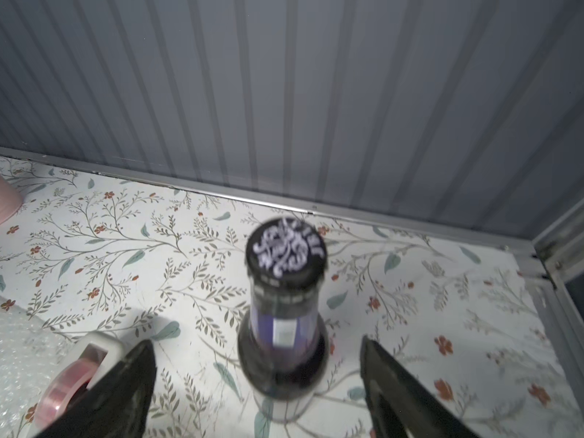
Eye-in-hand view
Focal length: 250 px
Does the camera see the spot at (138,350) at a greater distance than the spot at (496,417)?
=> nope
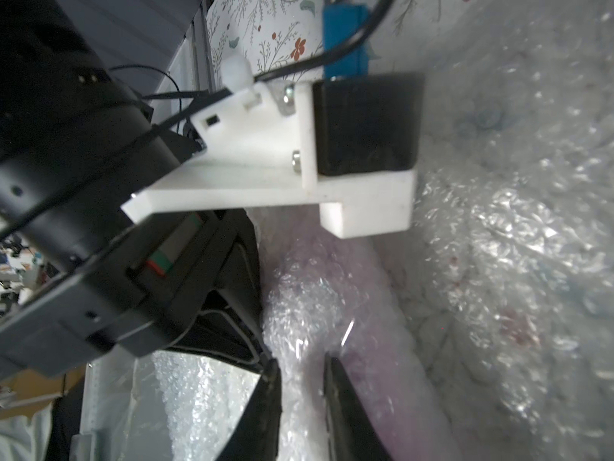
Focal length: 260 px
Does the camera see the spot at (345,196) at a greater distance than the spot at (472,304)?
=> nope
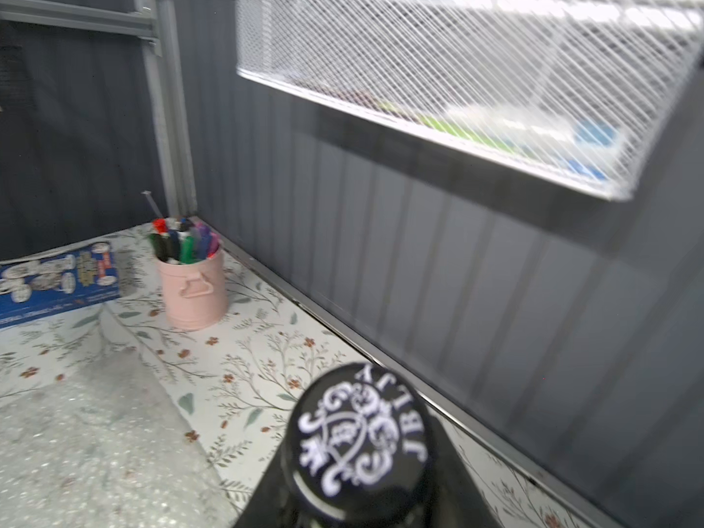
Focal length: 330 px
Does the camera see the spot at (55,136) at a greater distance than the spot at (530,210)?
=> yep
